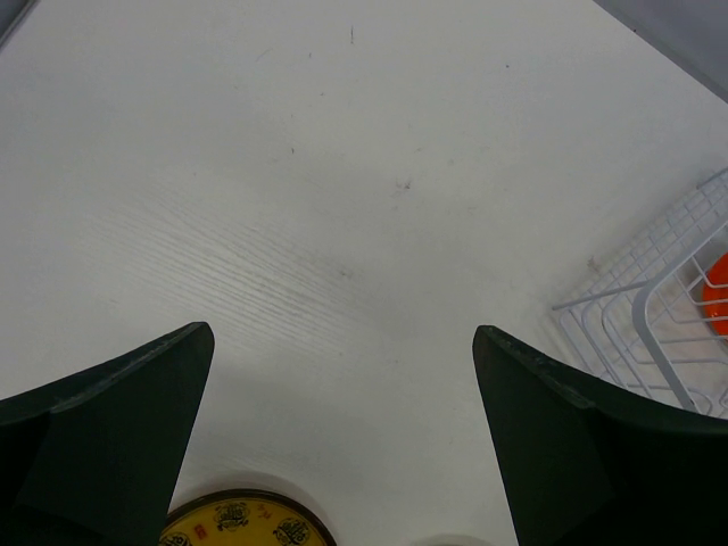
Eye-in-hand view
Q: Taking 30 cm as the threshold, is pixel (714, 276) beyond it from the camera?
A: yep
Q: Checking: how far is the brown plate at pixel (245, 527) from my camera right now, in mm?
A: 293 mm
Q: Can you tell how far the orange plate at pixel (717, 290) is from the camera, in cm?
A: 43.3 cm
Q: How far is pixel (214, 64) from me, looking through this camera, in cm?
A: 32.7 cm
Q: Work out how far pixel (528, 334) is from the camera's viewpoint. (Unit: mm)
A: 377 mm
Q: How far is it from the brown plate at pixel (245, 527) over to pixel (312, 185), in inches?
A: 9.6 in
